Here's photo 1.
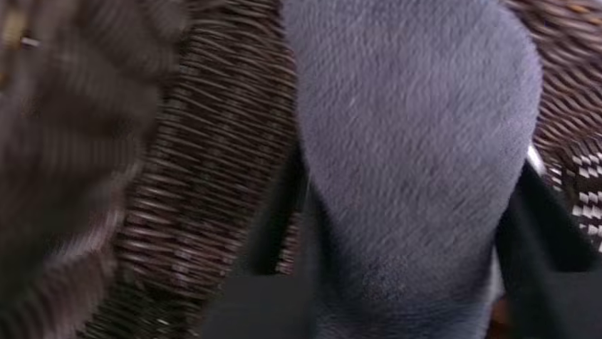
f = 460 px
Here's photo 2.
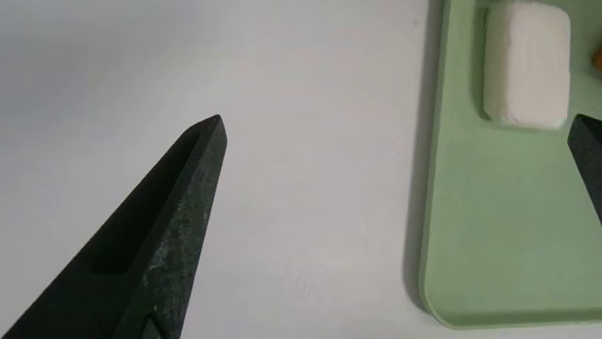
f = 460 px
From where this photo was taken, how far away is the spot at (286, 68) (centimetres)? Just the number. 27.4
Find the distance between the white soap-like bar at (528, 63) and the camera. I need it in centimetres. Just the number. 28.7
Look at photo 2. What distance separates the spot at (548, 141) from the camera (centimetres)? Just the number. 32.5
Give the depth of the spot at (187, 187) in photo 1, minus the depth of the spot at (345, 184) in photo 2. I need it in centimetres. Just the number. -7.9
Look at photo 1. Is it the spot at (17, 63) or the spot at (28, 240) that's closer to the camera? spot at (17, 63)
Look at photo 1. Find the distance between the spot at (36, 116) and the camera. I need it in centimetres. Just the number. 11.6
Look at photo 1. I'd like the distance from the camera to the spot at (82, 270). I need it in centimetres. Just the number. 17.1
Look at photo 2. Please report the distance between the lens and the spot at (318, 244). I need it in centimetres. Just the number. 28.3
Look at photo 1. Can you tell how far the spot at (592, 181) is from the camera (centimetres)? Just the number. 24.8
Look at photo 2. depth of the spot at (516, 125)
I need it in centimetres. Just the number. 29.8
